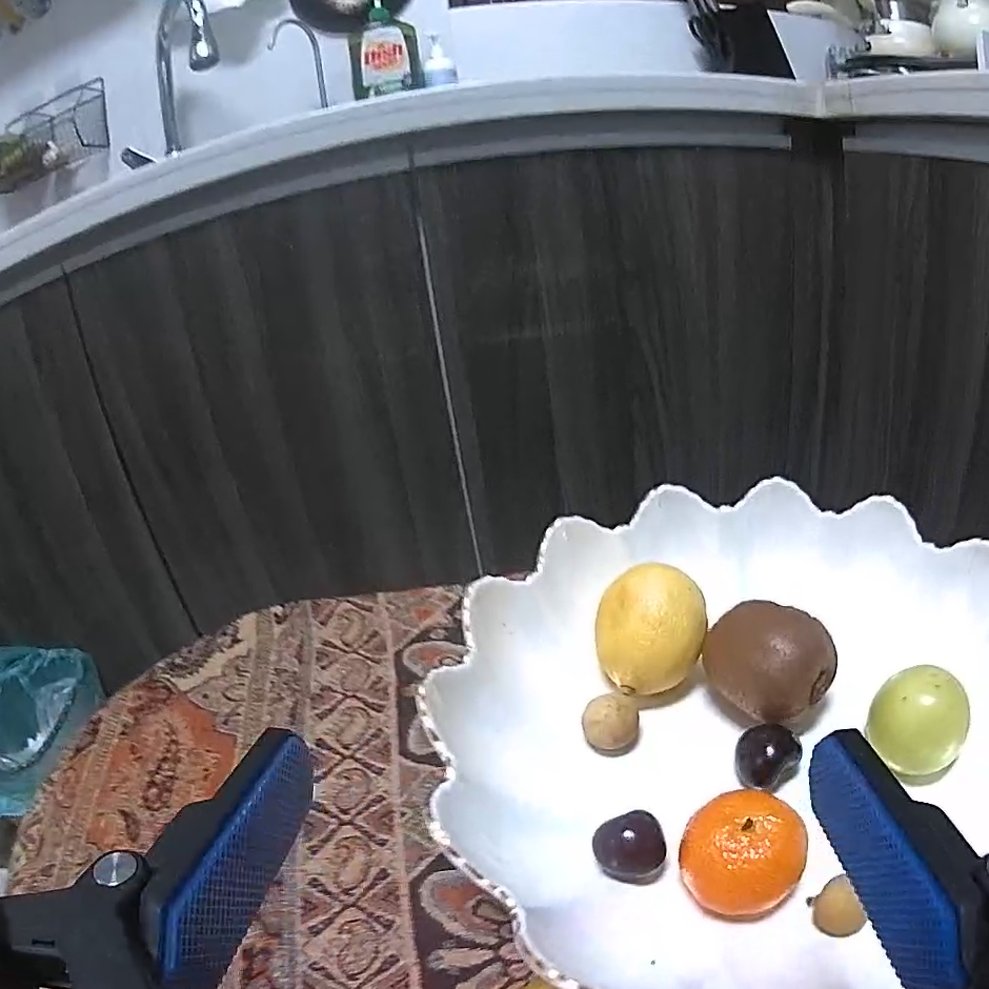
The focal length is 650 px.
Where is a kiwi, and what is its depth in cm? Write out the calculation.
Position in the image: (769, 659)
Edges: (733, 705), (804, 611)
Apparent size = √((804 − 733)² + (705 − 611)²) = 118 px
Real size ≈ 5.2 cm
Distance = focal length × real size ÷ apparent size = 650 × 5.2 ÷ 118 = 28.6 cm
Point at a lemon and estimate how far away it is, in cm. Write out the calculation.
Position in the image: (652, 617)
Edges: (651, 563), (651, 693)
Apparent size = 693 − 563 = 130 px
Real size ≈ 6.0 cm
Distance = focal length × real size ÷ apparent size = 650 × 6.0 ÷ 130 = 30.0 cm
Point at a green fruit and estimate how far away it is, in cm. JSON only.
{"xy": [922, 711], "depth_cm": 23.1}
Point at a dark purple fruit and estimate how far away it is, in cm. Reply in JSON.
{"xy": [629, 844], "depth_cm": 21.8}
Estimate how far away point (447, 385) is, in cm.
65.6
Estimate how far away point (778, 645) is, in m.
0.262
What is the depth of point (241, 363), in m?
0.599
